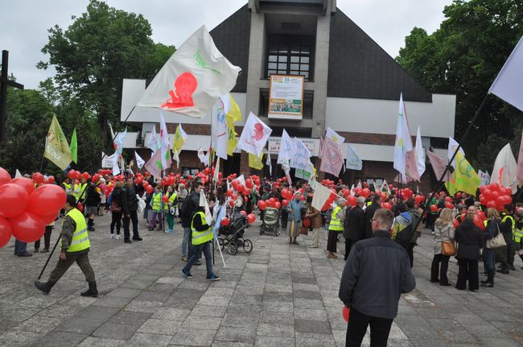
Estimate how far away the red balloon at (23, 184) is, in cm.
560.9
